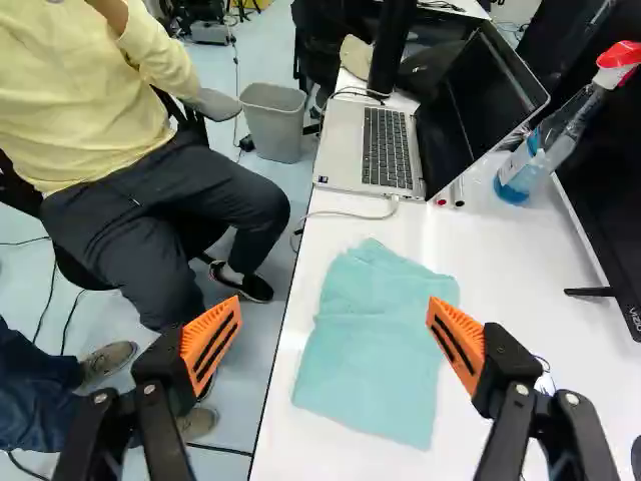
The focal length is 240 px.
Operator: Of point (423, 100) and point (483, 112), which lies nearer to the camera?
Robot: point (483, 112)
Operator: Of point (394, 324) and point (593, 216), which lies nearer to the camera?
Robot: point (394, 324)
Operator: Of point (477, 458) and point (262, 138), which lies nearer to the camera?
Robot: point (477, 458)
Operator: Point (477, 458) to point (278, 225), how far? A rough figure will do.
Robot: 0.63 m
Operator: If I'm looking through this camera, how far away is point (278, 225)? A rough figure will do.
Robot: 0.72 m
Operator: Estimate, in the real 3D scene, the distance from point (262, 138) to point (483, 112). A rough figure will do.
Robot: 1.36 m
Operator: What's the as-the-crow-flies distance from point (423, 100) to point (593, 216)? A rough figure will do.
Robot: 0.43 m
